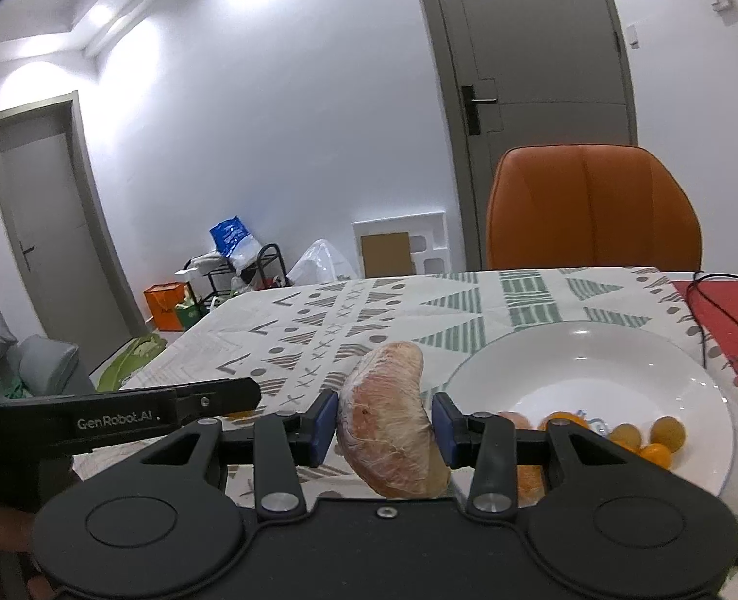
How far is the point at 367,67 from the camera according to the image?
142.8cm

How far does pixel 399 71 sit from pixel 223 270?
143.4 cm

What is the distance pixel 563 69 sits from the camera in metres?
1.165

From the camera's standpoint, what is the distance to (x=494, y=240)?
60.6 cm

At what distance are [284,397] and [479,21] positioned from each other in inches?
65.28

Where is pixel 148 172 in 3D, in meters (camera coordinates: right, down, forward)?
(-1.503, -0.872, 2.023)

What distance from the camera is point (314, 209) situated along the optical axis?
1.830 metres

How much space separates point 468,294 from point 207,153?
1.974m

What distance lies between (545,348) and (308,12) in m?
1.870

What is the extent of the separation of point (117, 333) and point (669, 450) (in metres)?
3.037

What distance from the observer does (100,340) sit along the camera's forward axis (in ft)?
7.013

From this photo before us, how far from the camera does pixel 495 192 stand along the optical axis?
620 mm

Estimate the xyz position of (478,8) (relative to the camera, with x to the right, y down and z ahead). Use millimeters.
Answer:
(454, -1285, 1152)

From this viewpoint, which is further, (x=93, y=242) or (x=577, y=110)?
(x=93, y=242)

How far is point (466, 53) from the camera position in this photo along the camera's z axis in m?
1.271

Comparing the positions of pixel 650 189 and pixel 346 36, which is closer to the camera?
pixel 650 189

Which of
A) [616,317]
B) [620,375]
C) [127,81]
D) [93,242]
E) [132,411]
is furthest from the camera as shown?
[93,242]

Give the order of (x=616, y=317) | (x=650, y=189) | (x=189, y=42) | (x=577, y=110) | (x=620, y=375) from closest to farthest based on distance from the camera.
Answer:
(x=620, y=375) < (x=616, y=317) < (x=650, y=189) < (x=577, y=110) < (x=189, y=42)

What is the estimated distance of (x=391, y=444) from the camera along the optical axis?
11.0 centimetres

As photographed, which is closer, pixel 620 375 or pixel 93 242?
pixel 620 375

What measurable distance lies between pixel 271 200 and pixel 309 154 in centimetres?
34.3

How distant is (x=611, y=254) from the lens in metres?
0.616

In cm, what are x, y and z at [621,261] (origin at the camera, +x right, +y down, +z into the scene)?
(51.3, -8.4, 60.7)
